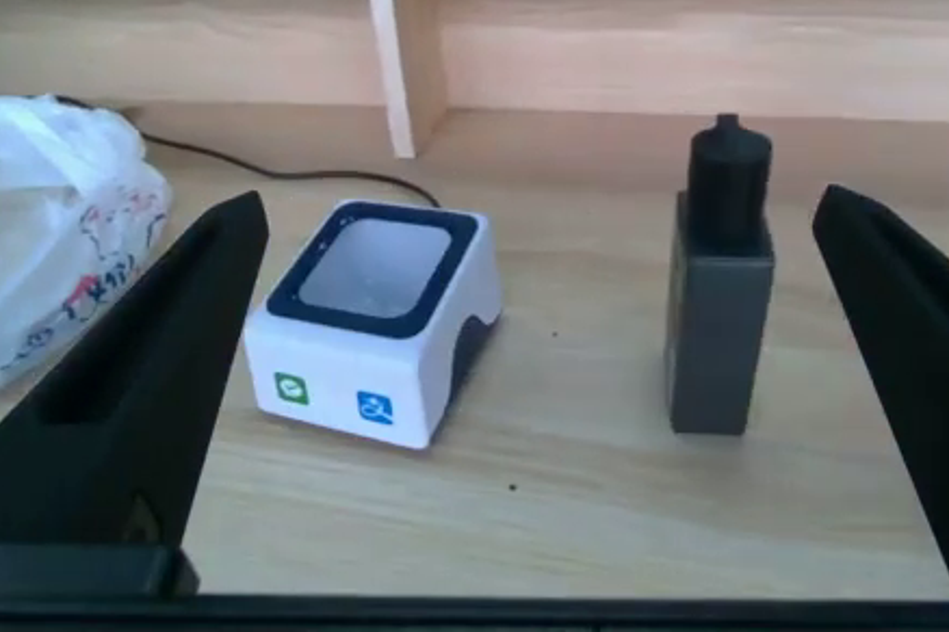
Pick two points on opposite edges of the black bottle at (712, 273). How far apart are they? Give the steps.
Real span ≈ 3.6 cm
Edge pixels: (673, 271), (772, 278)
Span in the image = sqrt((772 - 673)^2 + (278 - 271)^2) = 99 px
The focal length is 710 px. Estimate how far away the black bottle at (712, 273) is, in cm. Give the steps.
Distance from the camera = focal length * real span / span in the image = 710 * 3.6 / 99 = 25.8 cm
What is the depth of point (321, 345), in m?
0.31
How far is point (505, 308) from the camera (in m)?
0.41
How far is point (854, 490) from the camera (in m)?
0.28
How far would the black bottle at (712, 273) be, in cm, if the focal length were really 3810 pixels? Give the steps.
Distance from the camera = focal length * real span / span in the image = 3810 * 3.6 / 99 = 138.5 cm
